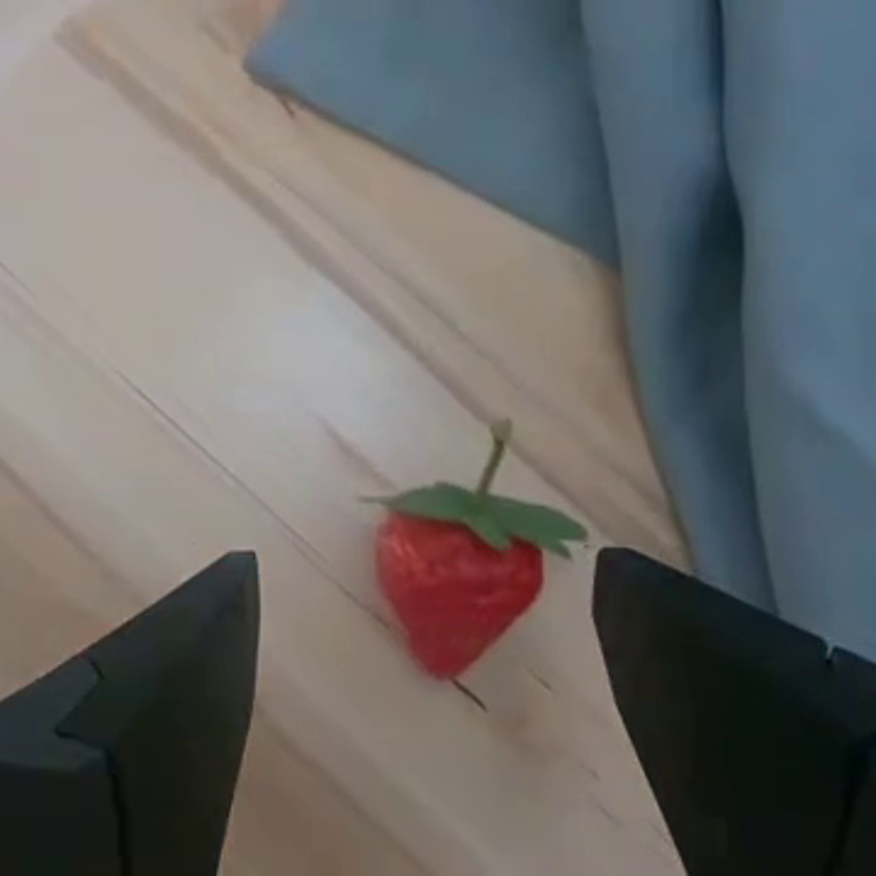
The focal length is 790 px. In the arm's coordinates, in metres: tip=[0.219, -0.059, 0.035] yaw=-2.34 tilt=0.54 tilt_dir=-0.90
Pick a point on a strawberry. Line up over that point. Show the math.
Strawberry: pixel (458, 577)
Where the gripper would land: (397, 579)
Offset right in the picture: about 0.011 m
Offset up in the picture: about 0.001 m
Picture right, in the arm's axes = (cos(yaw), sin(yaw)) = (cos(-2.34), sin(-2.34)) = (-0.696, -0.718)
Picture up, in the arm's axes = (-sin(yaw), cos(yaw)) = (0.718, -0.696)
Move = offset right * picture right + offset up * picture up = 0.011 * (-0.696, -0.718) + 0.001 * (0.718, -0.696) = (-0.007, -0.009) m
Goal = tip + move = (0.219, -0.059) + (-0.007, -0.009) = (0.212, -0.068) m
Distance to move = sqrt((-0.007)^2 + (-0.009)^2) = 0.011 m
Lined up before moving (within 0.02 m)? 0.011 < 0.02, so yes
